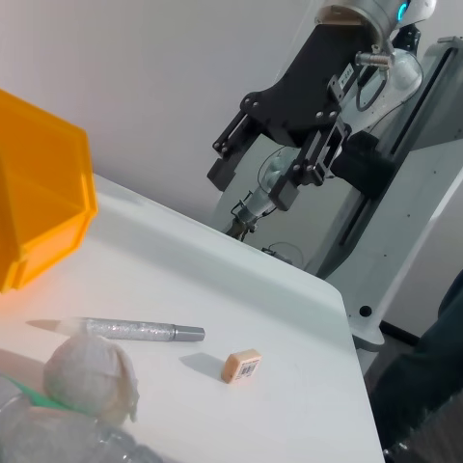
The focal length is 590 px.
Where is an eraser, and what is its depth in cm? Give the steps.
Position in the image: (242, 365)
Edge pixels: (222, 371), (262, 356)
Size in pixels = √((262 - 222)² + (371 - 356)²) = 43 px
Real size ≈ 3.6 cm
Distance from the camera = focal length × real size / size in pixels = 590 × 3.6 / 43 = 49.4 cm
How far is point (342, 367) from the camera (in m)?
0.58
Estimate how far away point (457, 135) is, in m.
1.88
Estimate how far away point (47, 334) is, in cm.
42.3
